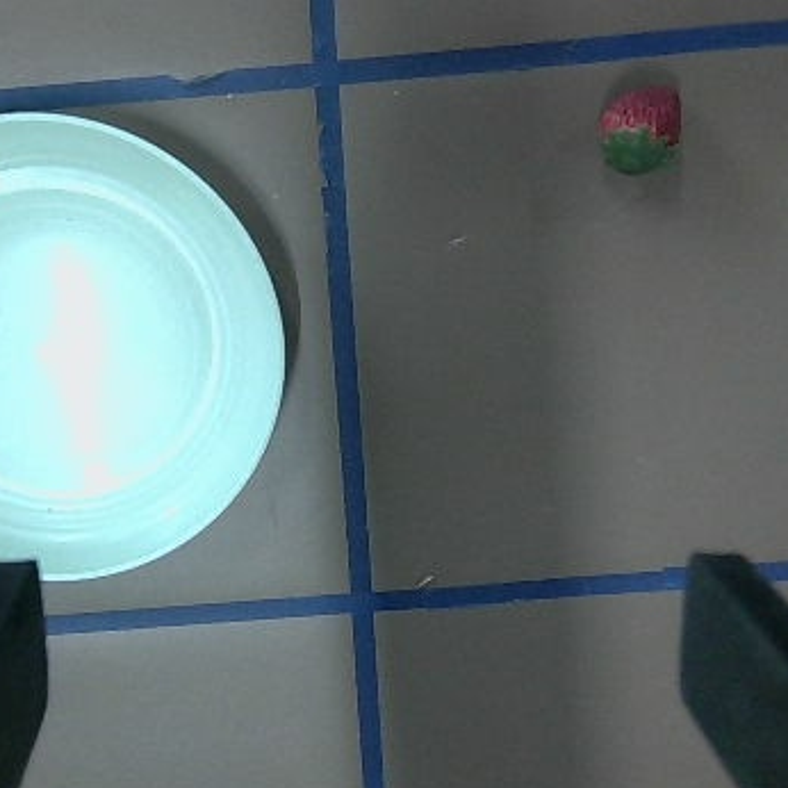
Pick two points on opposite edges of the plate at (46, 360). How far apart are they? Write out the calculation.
Actual size: about 19.6 cm
Edges: (44, 115), (44, 575)
Size in pixels = 575 - 115 = 460 px
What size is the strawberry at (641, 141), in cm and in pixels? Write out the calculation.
Actual size: about 3.3 cm
Edges: (641, 89), (641, 171)
Size in pixels = 171 - 89 = 82 px
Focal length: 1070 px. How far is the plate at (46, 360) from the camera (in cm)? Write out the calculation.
Distance from the camera = focal length * actual size / size in pixels = 1070 * 19.6 / 460 = 45.6 cm
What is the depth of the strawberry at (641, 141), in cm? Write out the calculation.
Distance from the camera = focal length * actual size / size in pixels = 1070 * 3.3 / 82 = 43.1 cm
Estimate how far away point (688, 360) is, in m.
0.460
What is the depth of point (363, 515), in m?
0.478
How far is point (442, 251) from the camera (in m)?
0.450
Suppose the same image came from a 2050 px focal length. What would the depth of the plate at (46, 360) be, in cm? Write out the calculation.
Distance from the camera = focal length * actual size / size in pixels = 2050 * 19.6 / 460 = 87.3 cm
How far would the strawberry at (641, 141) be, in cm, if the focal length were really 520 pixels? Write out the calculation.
Distance from the camera = focal length * actual size / size in pixels = 520 * 3.3 / 82 = 20.9 cm
